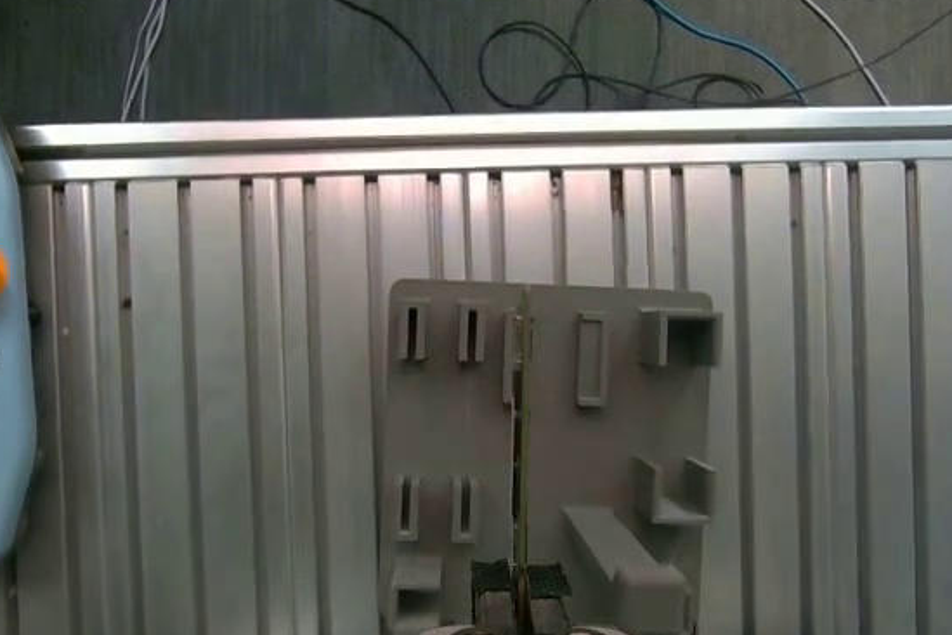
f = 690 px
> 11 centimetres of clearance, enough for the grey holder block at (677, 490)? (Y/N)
Y
